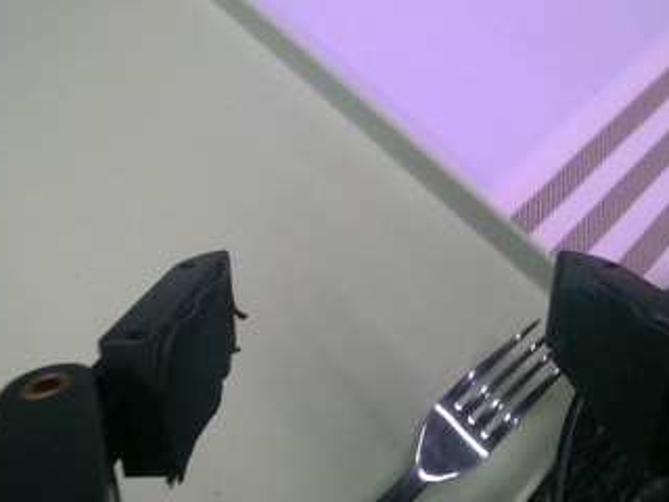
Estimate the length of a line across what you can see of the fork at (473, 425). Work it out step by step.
Real size ≈ 2.4 cm
Opposite edges: (444, 396), (494, 446)
Size in pixels = √((494 - 444)² + (446 - 396)²) = 71 px
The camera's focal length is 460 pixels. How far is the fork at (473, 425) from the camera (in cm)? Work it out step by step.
Distance from the camera = focal length × real size / size in pixels = 460 × 2.4 / 71 = 15.5 cm
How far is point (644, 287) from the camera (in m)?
0.079
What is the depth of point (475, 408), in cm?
16.6
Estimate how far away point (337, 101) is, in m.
0.220
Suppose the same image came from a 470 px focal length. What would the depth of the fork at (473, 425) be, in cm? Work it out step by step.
Distance from the camera = focal length × real size / size in pixels = 470 × 2.4 / 71 = 15.9 cm
